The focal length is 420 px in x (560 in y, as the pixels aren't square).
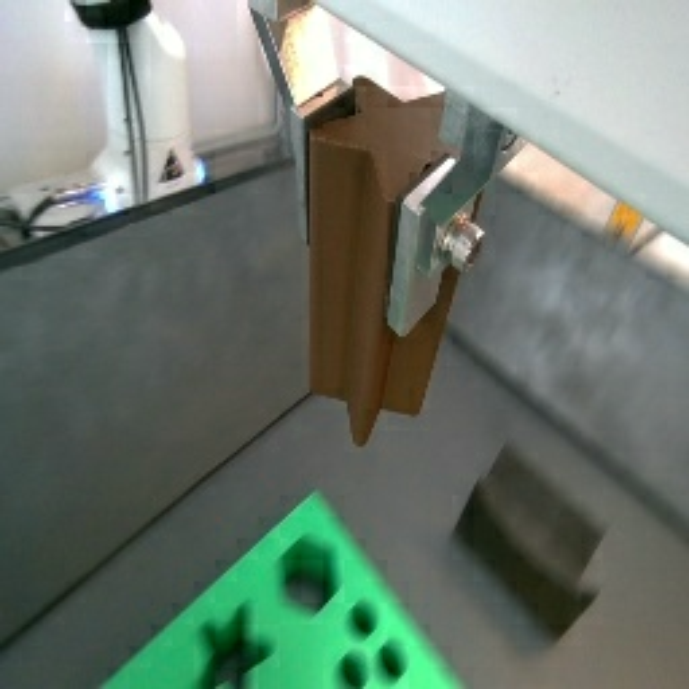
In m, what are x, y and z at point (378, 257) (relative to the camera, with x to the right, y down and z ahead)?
(0.012, -0.020, 0.123)

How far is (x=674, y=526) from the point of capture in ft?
1.666

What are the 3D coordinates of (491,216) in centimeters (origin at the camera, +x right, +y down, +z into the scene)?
(24.3, -15.4, 65.8)

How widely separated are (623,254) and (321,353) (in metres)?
0.586

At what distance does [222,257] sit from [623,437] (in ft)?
1.736

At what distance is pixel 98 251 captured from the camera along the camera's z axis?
0.393m

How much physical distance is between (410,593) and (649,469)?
0.346 meters

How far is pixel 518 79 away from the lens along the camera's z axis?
2.60 inches

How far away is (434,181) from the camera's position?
0.347 feet

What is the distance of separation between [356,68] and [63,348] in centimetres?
73.7

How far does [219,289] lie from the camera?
1.527ft

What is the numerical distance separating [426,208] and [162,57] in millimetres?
540

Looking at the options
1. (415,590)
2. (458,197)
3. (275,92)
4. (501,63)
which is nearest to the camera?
(501,63)

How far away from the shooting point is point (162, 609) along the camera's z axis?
0.368m

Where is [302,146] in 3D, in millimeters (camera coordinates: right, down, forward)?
(-10, -46, 128)

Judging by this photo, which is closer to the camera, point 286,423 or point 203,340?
point 203,340

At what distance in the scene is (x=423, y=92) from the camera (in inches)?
31.21

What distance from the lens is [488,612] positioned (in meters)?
0.411

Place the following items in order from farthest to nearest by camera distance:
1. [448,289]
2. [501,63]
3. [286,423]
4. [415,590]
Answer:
[286,423]
[415,590]
[448,289]
[501,63]

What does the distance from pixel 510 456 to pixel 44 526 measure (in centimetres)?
47.0

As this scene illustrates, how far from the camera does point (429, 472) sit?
501 millimetres

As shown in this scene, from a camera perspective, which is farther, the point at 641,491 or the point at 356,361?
the point at 641,491

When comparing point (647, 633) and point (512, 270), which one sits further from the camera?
point (512, 270)
